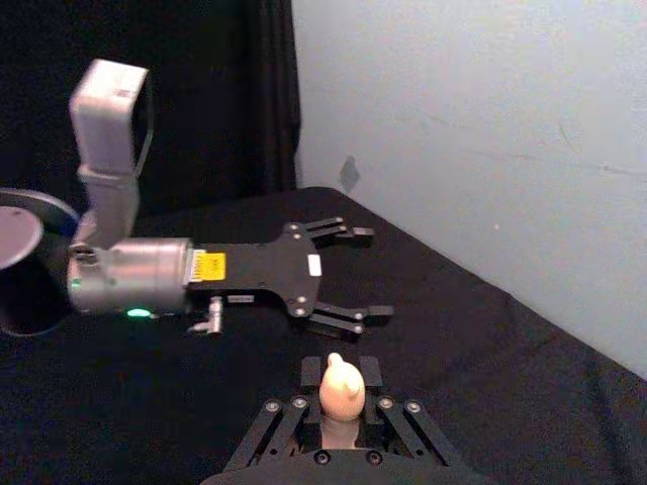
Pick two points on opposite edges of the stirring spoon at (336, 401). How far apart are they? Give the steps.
Physical span ≈ 1.6 cm
Endpoints: (319, 401), (364, 401)
Span in pixels = 364 - 319 = 45 px
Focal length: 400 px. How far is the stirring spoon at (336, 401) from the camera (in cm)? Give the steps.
Distance from the camera = focal length · physical span / span in pixels = 400 · 1.6 / 45 = 14.2 cm
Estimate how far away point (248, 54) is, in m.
0.812
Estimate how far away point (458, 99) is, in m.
0.492
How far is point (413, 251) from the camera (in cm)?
58.4
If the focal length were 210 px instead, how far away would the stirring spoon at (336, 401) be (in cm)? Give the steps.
Distance from the camera = focal length · physical span / span in pixels = 210 · 1.6 / 45 = 7.5 cm
